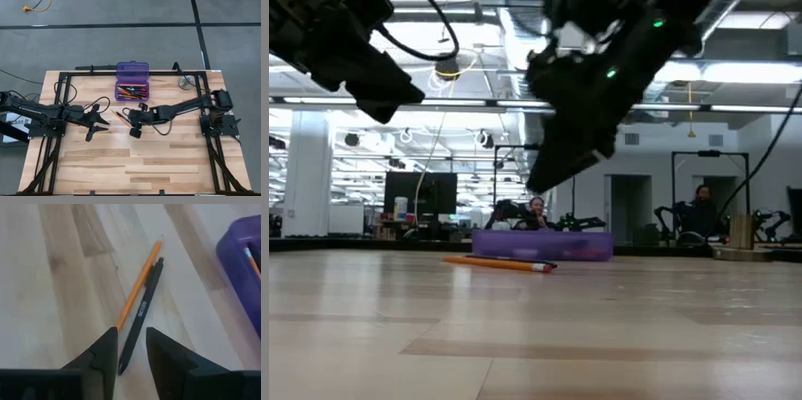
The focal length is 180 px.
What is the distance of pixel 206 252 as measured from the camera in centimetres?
24.5

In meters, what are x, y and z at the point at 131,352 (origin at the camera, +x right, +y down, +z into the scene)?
(0.000, 0.052, 0.181)

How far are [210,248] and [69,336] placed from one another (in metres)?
0.214

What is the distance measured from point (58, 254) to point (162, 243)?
136mm

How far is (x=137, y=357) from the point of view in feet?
0.606

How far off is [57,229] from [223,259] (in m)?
0.217

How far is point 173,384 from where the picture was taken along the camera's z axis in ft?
0.230

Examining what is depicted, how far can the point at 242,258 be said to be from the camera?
0.201m

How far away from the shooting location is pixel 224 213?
27.4 cm

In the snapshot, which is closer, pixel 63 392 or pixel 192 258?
pixel 63 392

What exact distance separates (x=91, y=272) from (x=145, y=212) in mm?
124

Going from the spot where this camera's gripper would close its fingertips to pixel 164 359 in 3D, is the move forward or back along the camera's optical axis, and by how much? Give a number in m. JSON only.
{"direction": "back", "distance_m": 0.031}

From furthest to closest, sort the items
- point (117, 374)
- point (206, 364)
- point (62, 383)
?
point (117, 374)
point (206, 364)
point (62, 383)

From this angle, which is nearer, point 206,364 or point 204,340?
point 206,364

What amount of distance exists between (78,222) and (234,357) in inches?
9.89

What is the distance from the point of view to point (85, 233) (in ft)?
0.761

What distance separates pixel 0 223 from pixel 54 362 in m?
0.198

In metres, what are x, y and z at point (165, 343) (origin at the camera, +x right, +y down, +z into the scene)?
(0.016, 0.019, 0.083)

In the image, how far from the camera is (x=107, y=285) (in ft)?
0.685

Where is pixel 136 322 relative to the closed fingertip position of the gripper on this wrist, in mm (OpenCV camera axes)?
(5, 2, 82)

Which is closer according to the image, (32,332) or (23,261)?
(32,332)

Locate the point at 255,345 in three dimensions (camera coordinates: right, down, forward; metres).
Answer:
(0.138, 0.048, 0.207)

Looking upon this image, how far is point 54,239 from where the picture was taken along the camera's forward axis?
223 millimetres

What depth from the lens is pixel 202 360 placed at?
6.8cm

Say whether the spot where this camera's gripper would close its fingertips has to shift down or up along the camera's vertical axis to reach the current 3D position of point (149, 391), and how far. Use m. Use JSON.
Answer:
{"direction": "down", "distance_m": 0.069}

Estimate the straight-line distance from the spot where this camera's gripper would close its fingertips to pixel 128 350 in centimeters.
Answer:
7.8

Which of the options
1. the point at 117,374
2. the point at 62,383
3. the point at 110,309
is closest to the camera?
the point at 62,383
